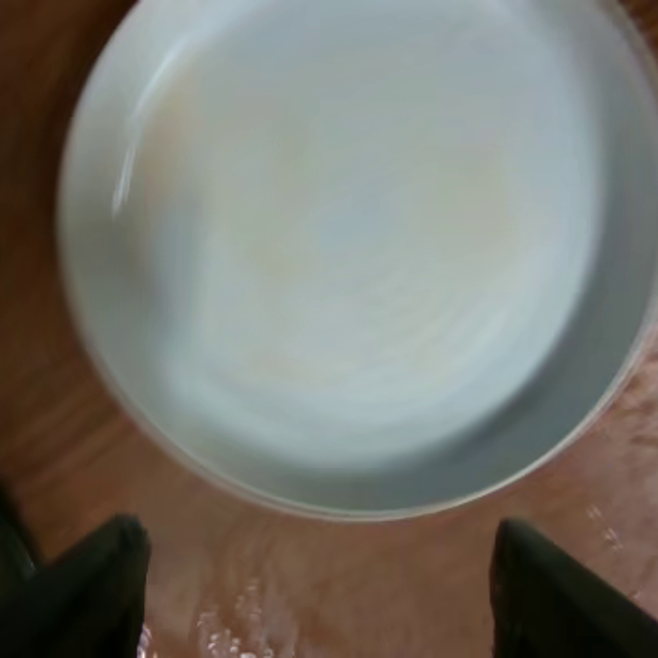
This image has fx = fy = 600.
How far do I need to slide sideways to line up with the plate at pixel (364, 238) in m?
Right 0.017 metres.
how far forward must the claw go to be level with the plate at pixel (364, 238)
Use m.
0.130 metres.
